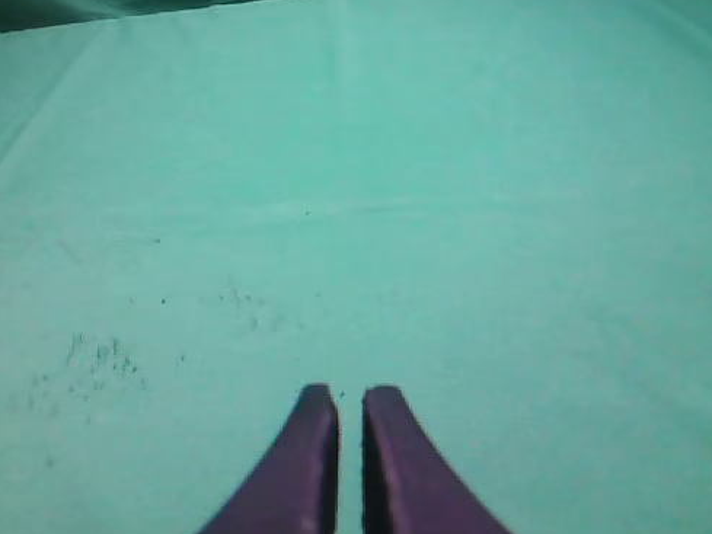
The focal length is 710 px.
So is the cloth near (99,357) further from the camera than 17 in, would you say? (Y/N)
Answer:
N.
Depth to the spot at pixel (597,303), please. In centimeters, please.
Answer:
31.8 cm.
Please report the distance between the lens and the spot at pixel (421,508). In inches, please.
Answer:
3.2 in.
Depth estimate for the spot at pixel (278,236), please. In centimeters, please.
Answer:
38.7 cm.
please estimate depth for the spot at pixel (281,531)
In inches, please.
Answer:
2.9 in.
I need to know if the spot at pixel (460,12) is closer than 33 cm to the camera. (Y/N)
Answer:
N.
